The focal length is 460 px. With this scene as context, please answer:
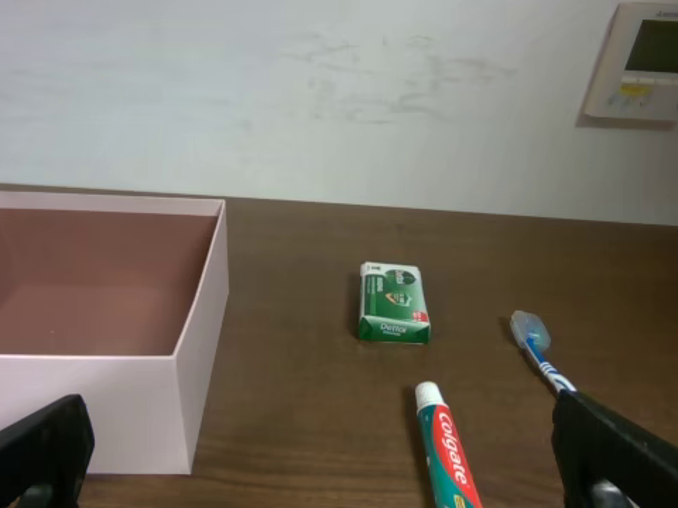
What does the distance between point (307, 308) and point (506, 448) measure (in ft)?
0.63

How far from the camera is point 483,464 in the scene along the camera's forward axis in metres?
0.29

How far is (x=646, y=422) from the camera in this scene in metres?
0.33

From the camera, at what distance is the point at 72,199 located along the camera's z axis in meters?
0.36

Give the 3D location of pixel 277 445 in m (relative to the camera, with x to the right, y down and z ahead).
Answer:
(-0.039, 0.119, 0.283)

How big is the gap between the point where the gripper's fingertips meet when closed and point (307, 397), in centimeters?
23.6

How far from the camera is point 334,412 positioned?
0.31 m

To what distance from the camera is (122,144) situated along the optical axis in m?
0.58

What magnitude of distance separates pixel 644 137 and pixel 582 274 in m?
0.23

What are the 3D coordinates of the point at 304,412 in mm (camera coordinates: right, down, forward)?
(-24, 107, 308)

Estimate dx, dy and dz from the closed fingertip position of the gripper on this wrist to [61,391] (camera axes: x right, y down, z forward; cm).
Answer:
(-12.7, 3.1, 11.5)

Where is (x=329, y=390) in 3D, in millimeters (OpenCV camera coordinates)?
(-7, 97, 328)

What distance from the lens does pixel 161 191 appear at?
614 millimetres

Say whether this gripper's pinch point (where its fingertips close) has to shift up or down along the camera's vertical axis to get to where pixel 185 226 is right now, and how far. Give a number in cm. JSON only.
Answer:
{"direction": "up", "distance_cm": 5.8}

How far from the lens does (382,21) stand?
0.53 meters

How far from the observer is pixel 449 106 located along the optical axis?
57.7cm

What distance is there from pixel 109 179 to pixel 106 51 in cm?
16.4

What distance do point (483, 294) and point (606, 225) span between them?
30.1cm

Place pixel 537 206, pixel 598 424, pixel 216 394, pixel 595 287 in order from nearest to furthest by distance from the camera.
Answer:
1. pixel 598 424
2. pixel 216 394
3. pixel 595 287
4. pixel 537 206

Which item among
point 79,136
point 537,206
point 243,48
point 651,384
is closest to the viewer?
point 651,384

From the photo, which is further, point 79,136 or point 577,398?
point 79,136

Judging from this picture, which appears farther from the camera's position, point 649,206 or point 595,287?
point 649,206

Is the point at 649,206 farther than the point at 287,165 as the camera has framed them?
Yes

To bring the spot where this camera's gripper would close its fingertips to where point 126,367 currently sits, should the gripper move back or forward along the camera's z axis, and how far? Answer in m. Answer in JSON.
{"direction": "forward", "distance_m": 0.112}

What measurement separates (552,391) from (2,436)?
1.179 ft

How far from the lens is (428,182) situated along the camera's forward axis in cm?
62.4

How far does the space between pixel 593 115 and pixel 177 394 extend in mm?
598
